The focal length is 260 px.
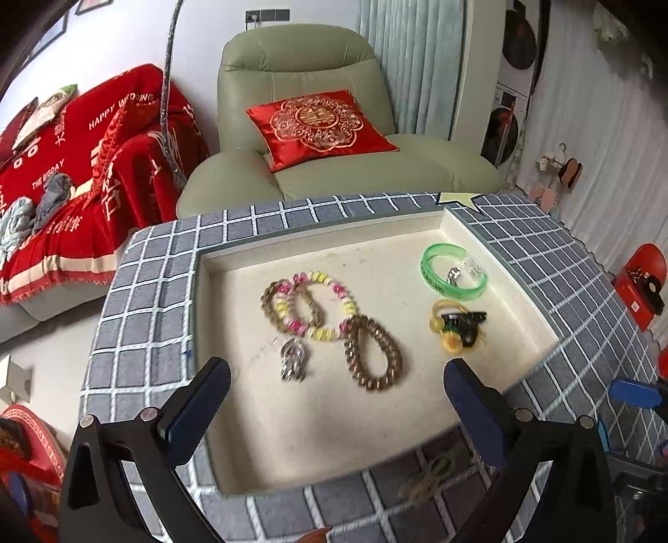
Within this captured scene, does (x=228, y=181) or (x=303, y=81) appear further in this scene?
(x=303, y=81)

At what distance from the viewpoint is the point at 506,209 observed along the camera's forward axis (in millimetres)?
389

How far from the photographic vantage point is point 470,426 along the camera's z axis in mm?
76

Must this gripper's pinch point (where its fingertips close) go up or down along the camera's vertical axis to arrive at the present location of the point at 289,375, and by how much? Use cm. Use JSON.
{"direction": "down", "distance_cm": 3.0}

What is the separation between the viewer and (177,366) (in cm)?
17.9

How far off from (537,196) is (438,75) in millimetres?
1510

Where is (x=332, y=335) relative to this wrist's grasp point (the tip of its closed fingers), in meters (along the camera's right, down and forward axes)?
(-0.003, 0.004, 0.065)

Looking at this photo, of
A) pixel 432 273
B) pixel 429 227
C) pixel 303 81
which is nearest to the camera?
pixel 432 273

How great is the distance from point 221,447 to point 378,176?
65.5 centimetres

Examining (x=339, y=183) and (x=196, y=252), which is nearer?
(x=196, y=252)

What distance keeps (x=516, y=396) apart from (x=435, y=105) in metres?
1.156

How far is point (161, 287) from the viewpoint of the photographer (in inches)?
9.19

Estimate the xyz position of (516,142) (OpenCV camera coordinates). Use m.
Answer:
(1.457, -1.163, 1.468)

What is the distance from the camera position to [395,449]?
5.70 inches

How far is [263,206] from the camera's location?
0.340 m

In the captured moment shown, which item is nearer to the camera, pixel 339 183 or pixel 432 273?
pixel 432 273

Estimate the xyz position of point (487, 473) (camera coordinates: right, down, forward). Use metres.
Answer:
(0.110, 0.137, 0.127)

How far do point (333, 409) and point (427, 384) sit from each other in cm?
7.3

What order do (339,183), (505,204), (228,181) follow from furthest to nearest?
1. (339,183)
2. (228,181)
3. (505,204)

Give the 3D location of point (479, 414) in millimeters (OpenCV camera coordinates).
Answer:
(50, 45, 72)

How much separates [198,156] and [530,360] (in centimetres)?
140.5

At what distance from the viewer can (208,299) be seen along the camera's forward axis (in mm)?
216

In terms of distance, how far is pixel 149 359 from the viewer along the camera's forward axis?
17.8 cm

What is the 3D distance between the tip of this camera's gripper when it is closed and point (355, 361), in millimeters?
51

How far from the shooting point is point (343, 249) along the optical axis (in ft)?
0.905

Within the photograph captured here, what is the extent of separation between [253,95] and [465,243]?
1000 millimetres

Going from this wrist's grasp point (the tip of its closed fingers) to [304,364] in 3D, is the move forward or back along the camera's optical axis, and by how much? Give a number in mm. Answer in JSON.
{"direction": "forward", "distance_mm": 55}
